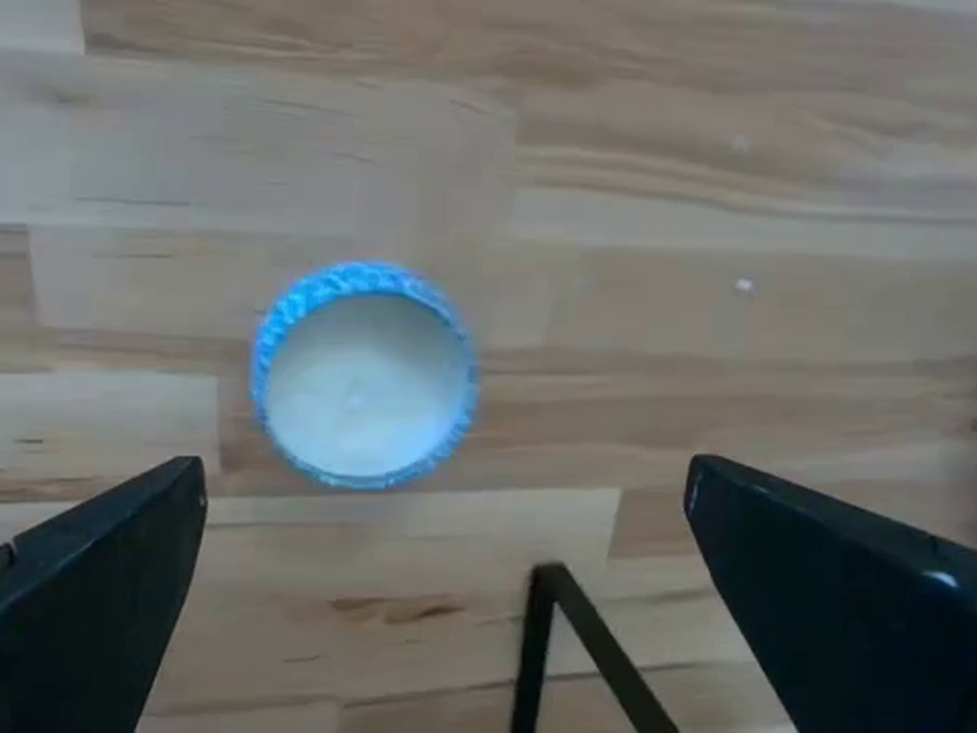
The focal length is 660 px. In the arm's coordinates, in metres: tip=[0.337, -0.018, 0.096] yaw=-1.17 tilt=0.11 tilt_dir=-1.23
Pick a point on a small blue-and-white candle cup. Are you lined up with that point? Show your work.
Small blue-and-white candle cup: pixel (365, 379)
Spot straight below the gripper: (405, 333)
Offset right in the picture ≈ -0.011 m
Offset up in the picture ≈ -0.014 m
Picture right, in the arm's axes = (cos(yaw), sin(yaw)) = (cos(-1.17), sin(-1.17)) = (0.390, -0.921)
Picture up, in the arm's axes = (-sin(yaw), cos(yaw)) = (0.921, 0.390)
Move = offset right * picture right + offset up * picture up = -0.011 * (0.390, -0.921) + (-0.014) * (0.921, 0.390) = (-0.017, 0.005) m
Goal = tip + move = (0.337, -0.018) + (-0.017, 0.005) = (0.320, -0.013) m
Distance to move = sqrt((-0.017)^2 + 0.005^2) = 0.018 m
Lined up (within 0.02 m)? 0.018 < 0.02, so yes
